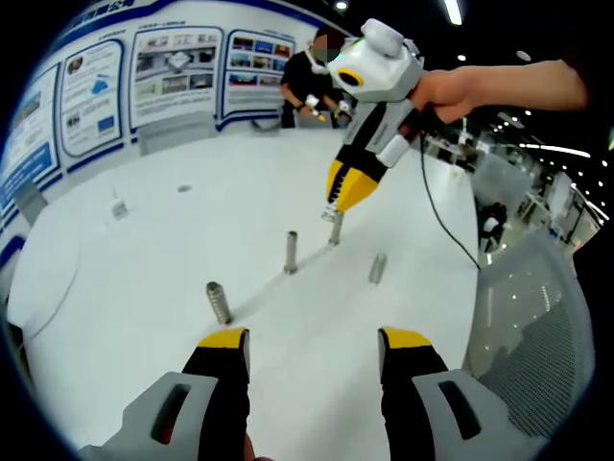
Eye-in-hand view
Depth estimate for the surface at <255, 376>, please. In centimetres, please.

14.5

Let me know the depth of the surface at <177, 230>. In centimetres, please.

28.8

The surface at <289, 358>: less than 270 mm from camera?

Yes

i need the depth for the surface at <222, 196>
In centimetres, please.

39.1

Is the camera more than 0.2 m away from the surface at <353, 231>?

Yes

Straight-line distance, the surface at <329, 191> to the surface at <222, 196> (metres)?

0.269

